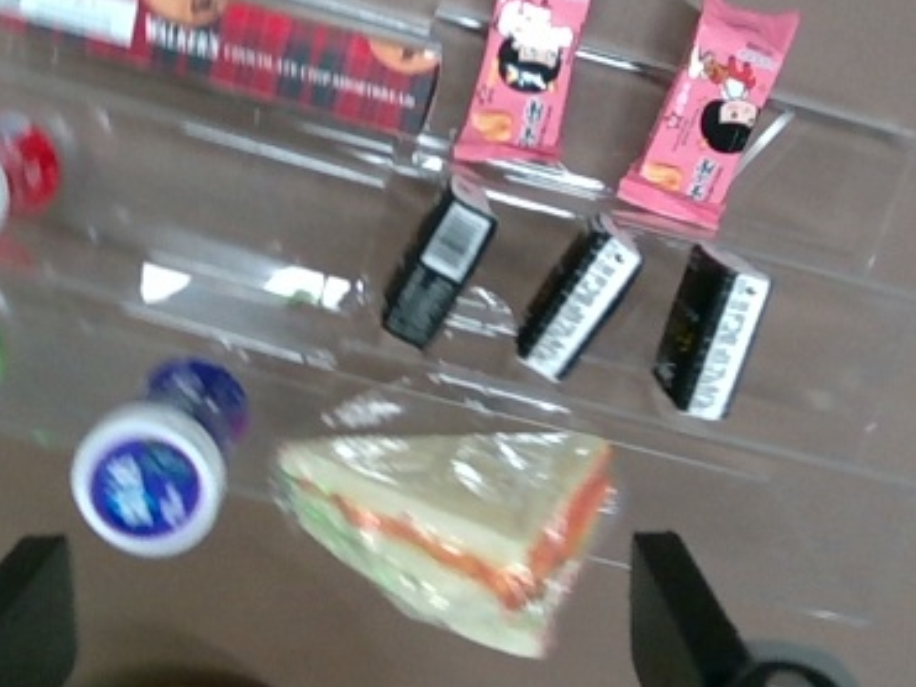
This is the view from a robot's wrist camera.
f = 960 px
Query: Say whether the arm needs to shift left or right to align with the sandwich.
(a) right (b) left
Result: a
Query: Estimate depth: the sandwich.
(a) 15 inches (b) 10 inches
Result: a
